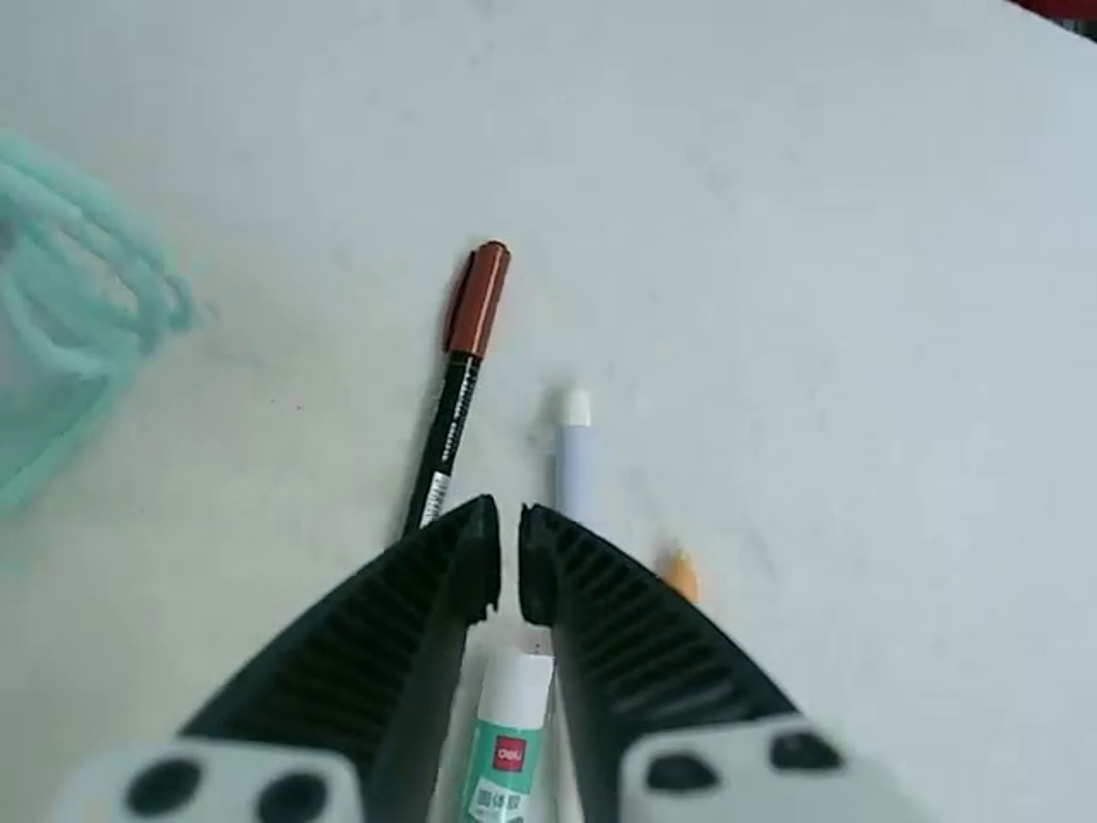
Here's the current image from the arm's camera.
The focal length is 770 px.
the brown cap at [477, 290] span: 3.9 cm.
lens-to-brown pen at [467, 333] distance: 25.2 cm.
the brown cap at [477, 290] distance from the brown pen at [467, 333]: 1.5 cm.
